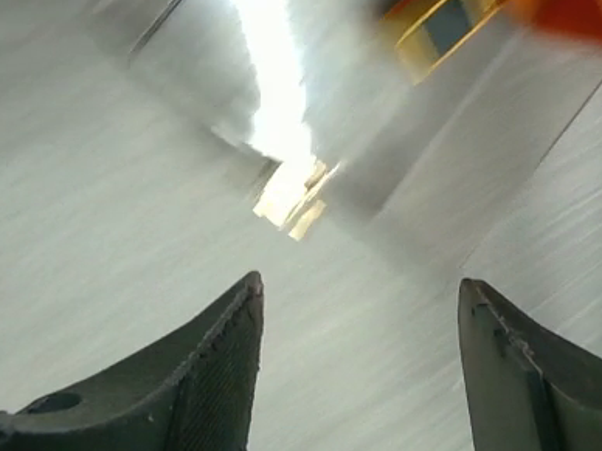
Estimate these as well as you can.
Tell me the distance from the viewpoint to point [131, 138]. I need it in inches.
9.4 inches.
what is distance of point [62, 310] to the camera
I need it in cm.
25.4 centimetres.
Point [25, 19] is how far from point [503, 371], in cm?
18.8 centimetres.
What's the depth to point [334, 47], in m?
0.259 metres.
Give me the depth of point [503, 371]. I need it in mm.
99 millimetres.
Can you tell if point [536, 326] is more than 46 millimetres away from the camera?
Yes.
